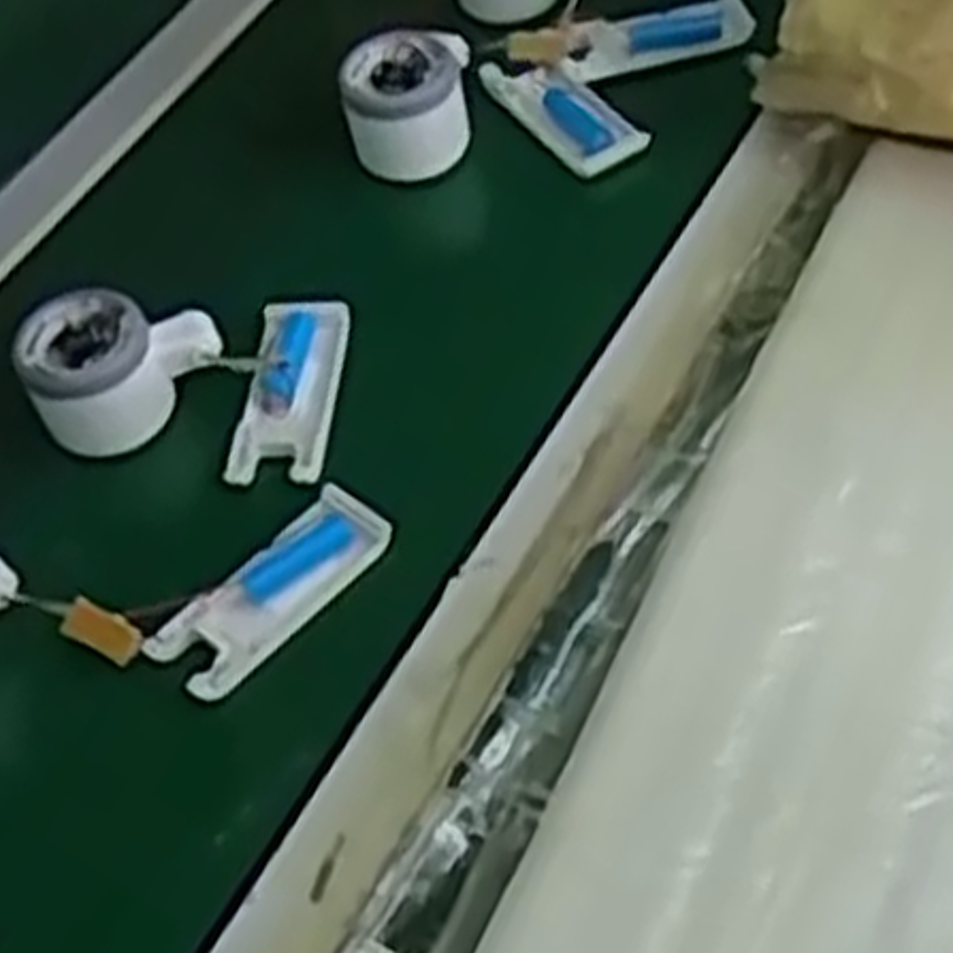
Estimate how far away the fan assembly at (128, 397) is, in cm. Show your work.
Opposite edges: (11, 359), (341, 380)
Real size ≈ 14.8 cm
Size in pixels = √((341 − 11)² + (380 − 359)²) = 331 px
Focal length ≈ 1660 px
Depth = focal length × real size / size in pixels = 1660 × 14.8 / 331 = 74.2 cm
